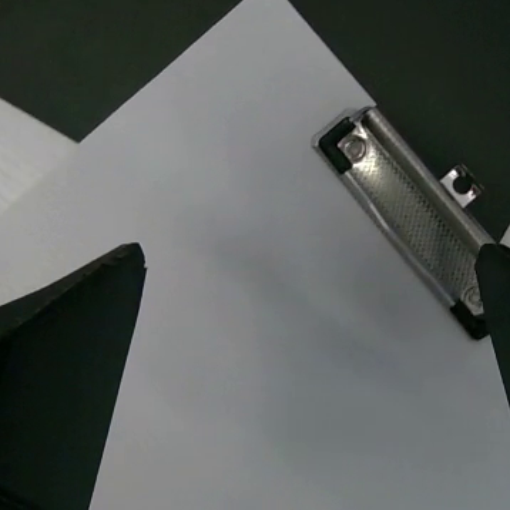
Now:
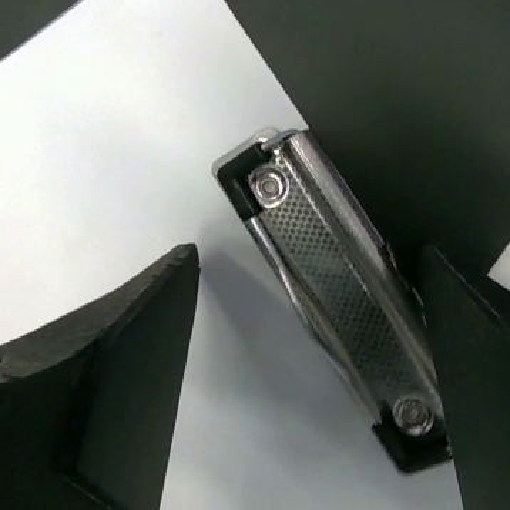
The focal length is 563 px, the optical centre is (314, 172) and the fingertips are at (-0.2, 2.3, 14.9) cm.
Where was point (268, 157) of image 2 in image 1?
[352, 127]
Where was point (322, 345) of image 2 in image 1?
[402, 255]
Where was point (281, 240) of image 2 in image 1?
[368, 185]
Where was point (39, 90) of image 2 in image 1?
[168, 108]
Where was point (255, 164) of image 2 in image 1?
[344, 133]
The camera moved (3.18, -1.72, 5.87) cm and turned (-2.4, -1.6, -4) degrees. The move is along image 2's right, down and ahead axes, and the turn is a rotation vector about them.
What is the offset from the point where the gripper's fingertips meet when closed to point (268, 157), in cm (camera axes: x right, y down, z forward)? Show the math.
Same point in image 1: (352, 127)
Lens distortion: small
With the camera's turn undone = (352, 127) rotated by (2.4, 1.6, 4) degrees = (372, 106)
Disparity in x = 372 − 268 = 104 px
Pixels from centre = 372 − 314 = 58 px
Depth = (focal length × move right − pixels from centre × move ahead) ÷ disparity = (563 × 3.18 − 58 × 5.87) ÷ 104 = (1790.34 − 340.46) ÷ 104 = 1449.88 ÷ 104 = 13.9 cm
Right of the camera = (x − centre x) × depth ÷ focal length = (268 − 314) × 13.9 ÷ 563 = -1.1 cm
Down from the camera = (y − centre y) × depth ÷ focal length = (157 − 172) × 13.9 ÷ 563 = -0.4 cm
Offset = (right, down, depth) − fingertips = (-1.1, -0.4, 13.9) − (-0.2, 2.3, 14.9) = (-0.9, -2.7, -1.0) cm
If I closed now, would that point be between the fingertips? no
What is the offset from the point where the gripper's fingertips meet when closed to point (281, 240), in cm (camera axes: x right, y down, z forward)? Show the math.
Same point in image 1: (368, 185)
Lens distortion: small
With the camera's turn undone = (368, 185) rotated by (2.4, 1.6, 4) degrees = (384, 166)
Disparity in x = 384 − 281 = 103 px
Pixels from centre = 384 − 314 = 70 px
Depth = (focal length × move right − pixels from centre × move ahead) ÷ disparity = (563 × 3.18 − 70 × 5.87) ÷ 103 = (1790.34 − 410.9) ÷ 103 = 1379.44 ÷ 103 = 13.4 cm
Right of the camera = (x − centre x) × depth ÷ focal length = (281 − 314) × 13.4 ÷ 563 = -0.8 cm
Down from the camera = (y − centre y) × depth ÷ focal length = (240 − 172) × 13.4 ÷ 563 = 1.6 cm
Offset = (right, down, depth) − fingertips = (-0.8, 1.6, 13.4) − (-0.2, 2.3, 14.9) = (-0.6, -0.7, -1.5) cm
If I closed now, would that point be between the fingertips? maybe
